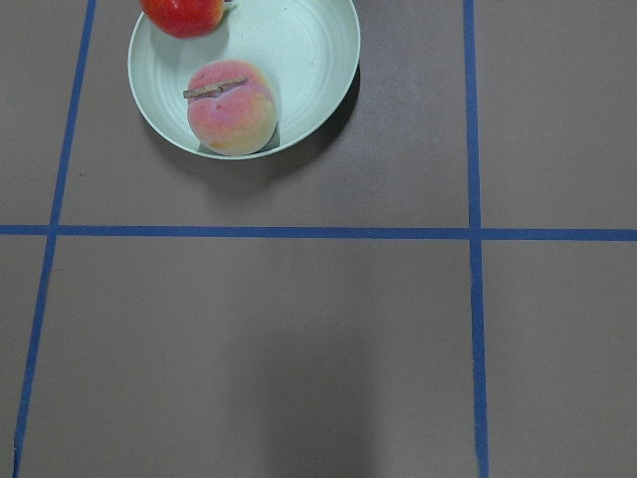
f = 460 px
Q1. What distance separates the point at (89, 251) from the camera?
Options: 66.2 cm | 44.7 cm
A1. 44.7 cm

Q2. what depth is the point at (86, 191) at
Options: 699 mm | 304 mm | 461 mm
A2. 461 mm

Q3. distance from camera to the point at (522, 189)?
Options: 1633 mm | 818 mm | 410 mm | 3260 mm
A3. 410 mm

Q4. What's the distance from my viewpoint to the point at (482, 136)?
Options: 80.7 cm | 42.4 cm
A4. 42.4 cm

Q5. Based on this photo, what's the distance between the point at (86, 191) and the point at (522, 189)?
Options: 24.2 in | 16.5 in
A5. 16.5 in

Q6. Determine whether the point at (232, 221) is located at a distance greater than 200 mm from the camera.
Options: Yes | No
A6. Yes

